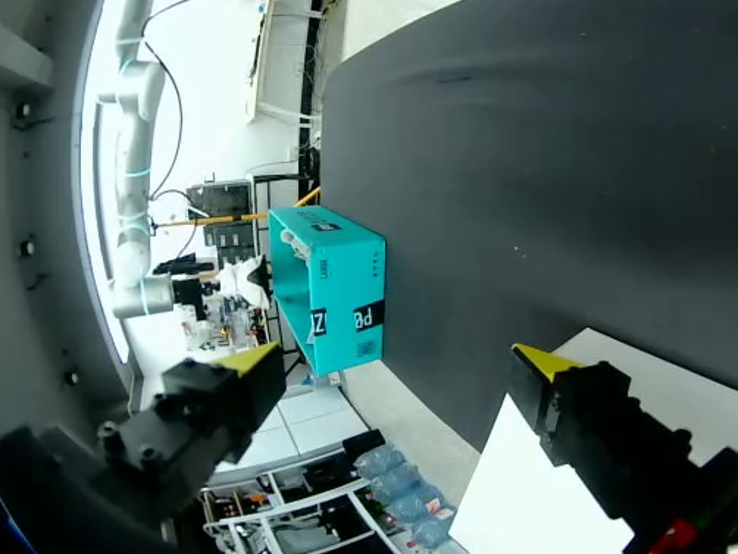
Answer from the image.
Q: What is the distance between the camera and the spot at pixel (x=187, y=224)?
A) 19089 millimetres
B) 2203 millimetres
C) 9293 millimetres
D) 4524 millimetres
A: B) 2203 millimetres
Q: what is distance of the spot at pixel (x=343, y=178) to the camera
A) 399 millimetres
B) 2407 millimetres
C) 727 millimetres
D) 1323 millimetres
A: C) 727 millimetres
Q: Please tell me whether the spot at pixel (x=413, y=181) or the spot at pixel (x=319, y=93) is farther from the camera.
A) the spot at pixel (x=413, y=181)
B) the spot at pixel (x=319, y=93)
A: B) the spot at pixel (x=319, y=93)
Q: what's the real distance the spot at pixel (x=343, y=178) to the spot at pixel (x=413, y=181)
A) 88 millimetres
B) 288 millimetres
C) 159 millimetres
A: B) 288 millimetres
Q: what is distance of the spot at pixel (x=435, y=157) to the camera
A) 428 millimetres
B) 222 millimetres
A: A) 428 millimetres
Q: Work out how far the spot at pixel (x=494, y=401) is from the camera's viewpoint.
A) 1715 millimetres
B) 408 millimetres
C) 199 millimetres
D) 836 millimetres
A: B) 408 millimetres
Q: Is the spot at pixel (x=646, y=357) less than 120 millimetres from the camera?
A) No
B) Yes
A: A) No
